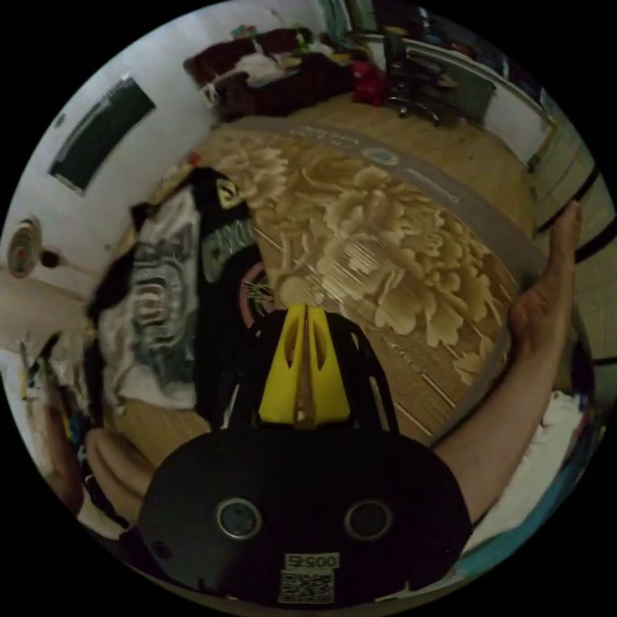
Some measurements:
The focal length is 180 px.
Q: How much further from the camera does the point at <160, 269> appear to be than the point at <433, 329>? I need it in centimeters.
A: Something like 10.9 cm.
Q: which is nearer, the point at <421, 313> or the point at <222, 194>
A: Should be the point at <421, 313>.
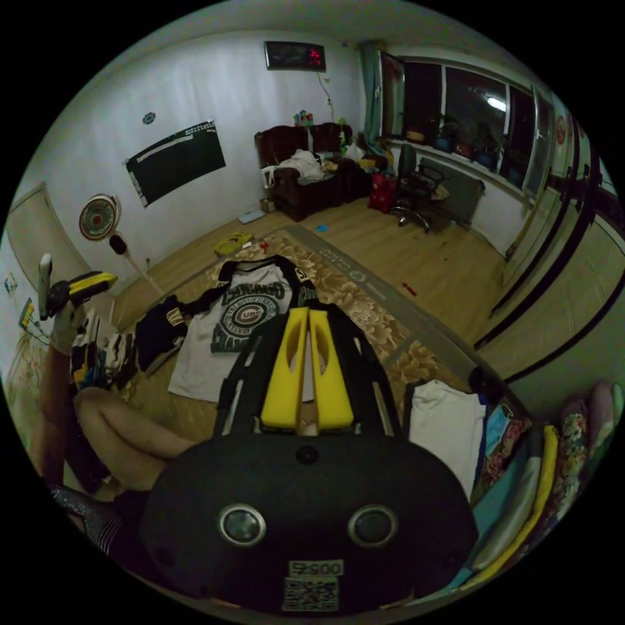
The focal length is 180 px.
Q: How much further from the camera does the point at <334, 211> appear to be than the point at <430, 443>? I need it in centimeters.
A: Something like 182.3 cm.
